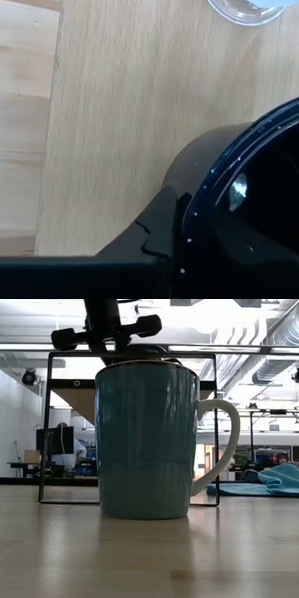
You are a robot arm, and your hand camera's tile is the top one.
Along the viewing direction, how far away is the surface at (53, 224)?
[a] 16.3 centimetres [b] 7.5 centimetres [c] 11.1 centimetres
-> [a] 16.3 centimetres
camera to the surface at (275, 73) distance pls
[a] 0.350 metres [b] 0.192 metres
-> [b] 0.192 metres
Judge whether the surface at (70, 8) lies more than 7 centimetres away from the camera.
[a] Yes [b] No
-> [a] Yes
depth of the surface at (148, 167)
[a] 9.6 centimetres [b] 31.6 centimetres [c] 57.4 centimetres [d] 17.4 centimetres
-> [d] 17.4 centimetres
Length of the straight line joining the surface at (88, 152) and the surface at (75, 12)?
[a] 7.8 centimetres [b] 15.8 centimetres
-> [a] 7.8 centimetres
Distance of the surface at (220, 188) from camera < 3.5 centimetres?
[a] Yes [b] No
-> [b] No
